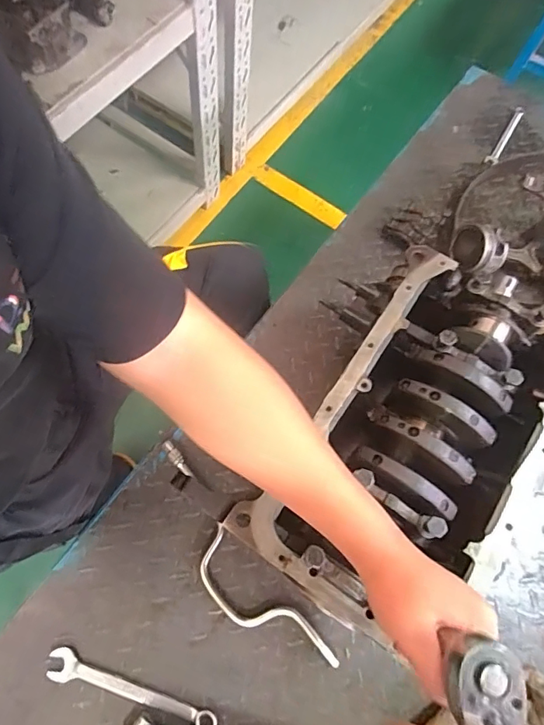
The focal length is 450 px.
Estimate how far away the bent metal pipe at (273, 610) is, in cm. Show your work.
Endpoints: (214, 530), (336, 669)
Actual size ≈ 26.9 cm
Size in the image = sqrt((336 - 214)^2 + (669 - 530)^2) = 185 px
Depth = focal length * actual size / size in the image = 450 * 26.9 / 185 = 65.4 cm
